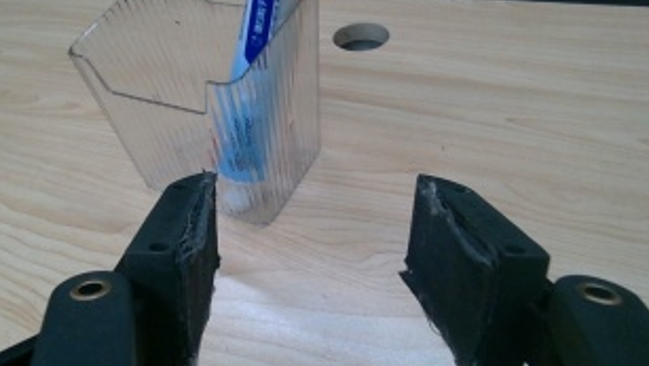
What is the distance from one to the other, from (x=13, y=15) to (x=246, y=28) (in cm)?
47.2

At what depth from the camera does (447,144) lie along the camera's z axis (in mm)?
312

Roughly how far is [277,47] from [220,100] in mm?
39

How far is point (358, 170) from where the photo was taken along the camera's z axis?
0.301 meters

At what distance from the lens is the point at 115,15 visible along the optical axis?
0.824 feet

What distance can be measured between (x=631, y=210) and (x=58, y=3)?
607 millimetres

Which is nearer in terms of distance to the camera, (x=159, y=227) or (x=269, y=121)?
(x=159, y=227)

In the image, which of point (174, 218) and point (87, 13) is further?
point (87, 13)

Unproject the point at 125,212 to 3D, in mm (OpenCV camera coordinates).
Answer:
(-130, 19, 289)

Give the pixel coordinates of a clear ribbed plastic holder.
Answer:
(220, 100)

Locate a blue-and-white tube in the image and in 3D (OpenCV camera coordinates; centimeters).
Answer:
(263,13), at (-2.9, -7.8, 21.2)

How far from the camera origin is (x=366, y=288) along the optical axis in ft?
0.791

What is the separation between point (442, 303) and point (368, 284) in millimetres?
153

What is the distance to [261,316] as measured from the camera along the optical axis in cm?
23.3

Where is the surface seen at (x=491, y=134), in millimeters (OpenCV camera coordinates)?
(109, -32, 316)

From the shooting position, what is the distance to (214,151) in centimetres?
23.3

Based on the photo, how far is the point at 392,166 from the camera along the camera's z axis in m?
0.301

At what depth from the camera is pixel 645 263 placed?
0.798 feet

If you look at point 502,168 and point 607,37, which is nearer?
point 502,168
